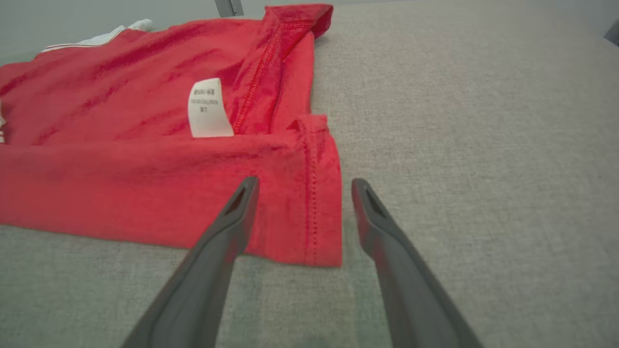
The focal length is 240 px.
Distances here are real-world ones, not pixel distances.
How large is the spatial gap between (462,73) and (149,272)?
0.855 ft

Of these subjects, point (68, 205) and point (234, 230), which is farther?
point (68, 205)

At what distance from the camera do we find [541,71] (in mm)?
187

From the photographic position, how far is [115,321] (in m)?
0.111

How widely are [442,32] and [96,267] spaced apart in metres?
0.342

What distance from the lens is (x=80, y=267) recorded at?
0.126m

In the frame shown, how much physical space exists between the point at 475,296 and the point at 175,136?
0.195 m

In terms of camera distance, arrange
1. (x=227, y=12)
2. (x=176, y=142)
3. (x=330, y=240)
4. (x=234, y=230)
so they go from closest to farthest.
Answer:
(x=234, y=230) < (x=330, y=240) < (x=176, y=142) < (x=227, y=12)

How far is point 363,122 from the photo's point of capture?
6.48 inches

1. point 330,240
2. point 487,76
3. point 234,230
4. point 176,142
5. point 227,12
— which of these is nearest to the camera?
point 234,230

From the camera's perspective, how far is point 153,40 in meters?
0.236

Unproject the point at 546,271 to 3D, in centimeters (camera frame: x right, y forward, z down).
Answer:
(11.4, 10.5, 4.8)

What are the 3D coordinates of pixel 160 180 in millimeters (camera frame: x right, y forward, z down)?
(-88, 139, 6)

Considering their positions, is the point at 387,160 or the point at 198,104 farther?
the point at 387,160

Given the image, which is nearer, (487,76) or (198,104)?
(198,104)

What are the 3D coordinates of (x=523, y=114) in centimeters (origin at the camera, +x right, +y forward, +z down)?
(15.1, 15.9, -3.9)

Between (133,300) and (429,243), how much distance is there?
153 mm

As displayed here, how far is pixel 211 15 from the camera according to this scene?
604 mm

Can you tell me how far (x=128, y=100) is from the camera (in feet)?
0.633

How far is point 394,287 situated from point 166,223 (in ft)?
0.407

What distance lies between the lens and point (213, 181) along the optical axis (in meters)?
0.133

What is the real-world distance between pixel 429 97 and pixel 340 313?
0.521ft

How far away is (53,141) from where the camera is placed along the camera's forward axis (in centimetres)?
17.0
